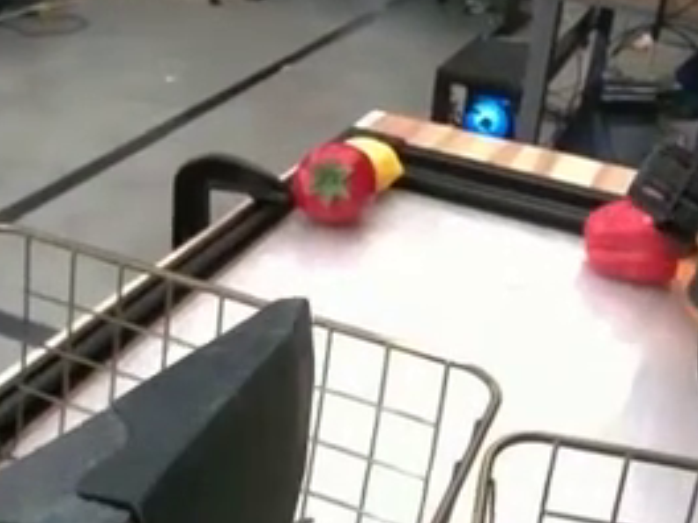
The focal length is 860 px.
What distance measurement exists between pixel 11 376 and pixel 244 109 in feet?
9.490

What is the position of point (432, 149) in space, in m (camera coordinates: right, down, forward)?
(0.087, -0.117, 0.879)

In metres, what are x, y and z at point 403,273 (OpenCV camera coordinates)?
(0.045, 0.009, 0.692)

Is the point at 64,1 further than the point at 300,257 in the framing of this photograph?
Yes

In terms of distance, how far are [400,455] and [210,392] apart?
0.449 m

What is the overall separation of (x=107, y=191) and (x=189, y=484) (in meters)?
2.747

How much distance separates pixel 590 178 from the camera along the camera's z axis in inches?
32.99

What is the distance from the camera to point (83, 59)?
12.168 ft

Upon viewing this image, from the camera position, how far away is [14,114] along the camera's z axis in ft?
10.379

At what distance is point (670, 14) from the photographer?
179.6 cm

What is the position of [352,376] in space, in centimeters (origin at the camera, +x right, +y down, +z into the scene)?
(0.4, 7.5, 57.7)

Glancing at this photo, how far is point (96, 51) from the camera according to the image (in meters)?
3.820

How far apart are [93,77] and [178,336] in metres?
3.167

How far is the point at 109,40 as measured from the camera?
393.6 cm

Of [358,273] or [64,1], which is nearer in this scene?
[358,273]

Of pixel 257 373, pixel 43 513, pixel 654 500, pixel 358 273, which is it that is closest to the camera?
pixel 43 513

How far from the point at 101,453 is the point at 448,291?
611 millimetres

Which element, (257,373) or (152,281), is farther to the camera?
(152,281)

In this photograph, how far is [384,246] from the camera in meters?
0.729

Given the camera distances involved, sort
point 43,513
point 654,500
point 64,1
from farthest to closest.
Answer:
point 64,1, point 654,500, point 43,513

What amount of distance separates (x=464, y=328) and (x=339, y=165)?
18.1 cm

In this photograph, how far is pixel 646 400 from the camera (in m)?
0.569

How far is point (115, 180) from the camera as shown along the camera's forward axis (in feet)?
9.119
